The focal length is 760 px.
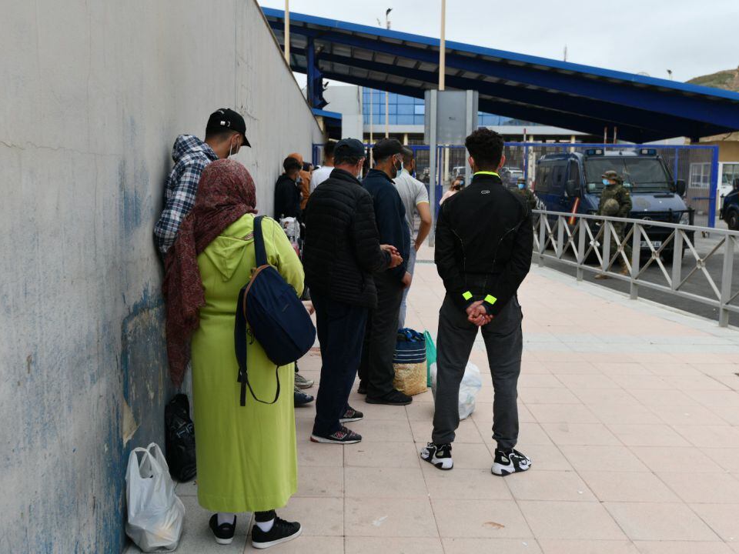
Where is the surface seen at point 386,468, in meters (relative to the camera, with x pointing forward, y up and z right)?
(4.33, -1.09, 0.09)

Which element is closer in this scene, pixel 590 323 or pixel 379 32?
pixel 590 323

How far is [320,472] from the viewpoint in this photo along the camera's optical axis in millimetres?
4241

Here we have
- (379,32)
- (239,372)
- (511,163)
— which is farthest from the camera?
(379,32)

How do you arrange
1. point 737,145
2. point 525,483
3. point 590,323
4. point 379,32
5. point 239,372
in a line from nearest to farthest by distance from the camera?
1. point 239,372
2. point 525,483
3. point 590,323
4. point 379,32
5. point 737,145

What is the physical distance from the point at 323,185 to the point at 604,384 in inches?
118

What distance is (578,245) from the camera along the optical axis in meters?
12.5

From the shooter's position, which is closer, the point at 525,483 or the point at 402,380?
the point at 525,483

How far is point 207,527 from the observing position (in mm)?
3544

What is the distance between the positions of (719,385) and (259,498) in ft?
14.0

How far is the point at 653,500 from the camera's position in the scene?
3950mm

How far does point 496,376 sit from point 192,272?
1852mm

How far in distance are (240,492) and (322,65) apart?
34.4m

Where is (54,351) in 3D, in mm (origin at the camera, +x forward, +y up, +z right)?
(2415, -239, -1013)

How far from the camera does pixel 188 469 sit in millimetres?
3954

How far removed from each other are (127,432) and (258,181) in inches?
189

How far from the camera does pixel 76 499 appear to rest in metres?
2.62

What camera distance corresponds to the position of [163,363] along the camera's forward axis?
383 cm

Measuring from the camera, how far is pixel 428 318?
342 inches

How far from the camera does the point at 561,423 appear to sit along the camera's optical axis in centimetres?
515

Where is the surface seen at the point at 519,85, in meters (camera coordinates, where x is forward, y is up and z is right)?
(31.85, 8.00, 6.25)

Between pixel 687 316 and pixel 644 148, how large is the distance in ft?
31.6

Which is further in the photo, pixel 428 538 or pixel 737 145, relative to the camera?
pixel 737 145
